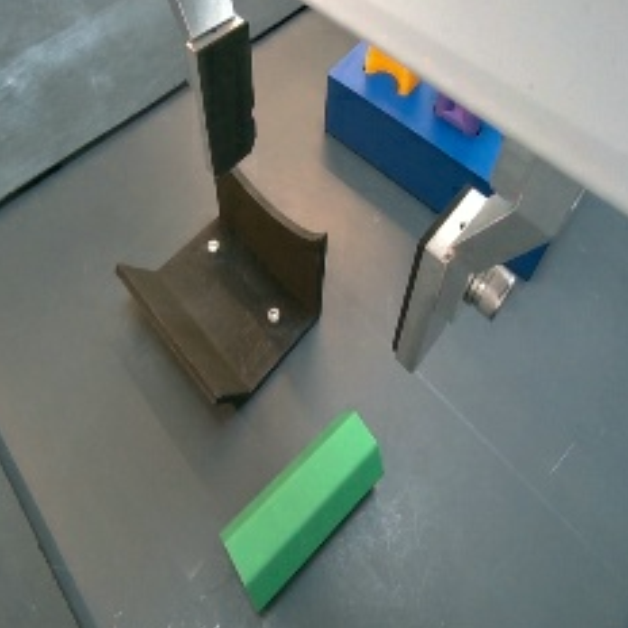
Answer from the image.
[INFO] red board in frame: no
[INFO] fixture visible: yes
